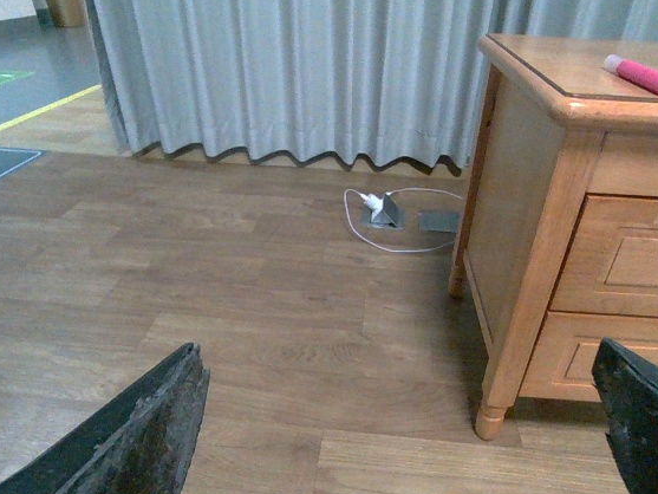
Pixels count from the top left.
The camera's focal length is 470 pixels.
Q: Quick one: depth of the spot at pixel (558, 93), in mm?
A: Roughly 426 millimeters.
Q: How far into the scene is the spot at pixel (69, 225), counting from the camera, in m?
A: About 1.253 meters from the camera.
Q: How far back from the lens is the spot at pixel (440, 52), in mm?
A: It's about 1409 millimeters away.
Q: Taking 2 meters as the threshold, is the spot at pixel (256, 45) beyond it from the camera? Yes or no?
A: no
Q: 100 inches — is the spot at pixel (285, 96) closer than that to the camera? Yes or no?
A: yes
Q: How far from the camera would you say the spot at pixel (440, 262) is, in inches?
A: Approximately 44.5 inches.
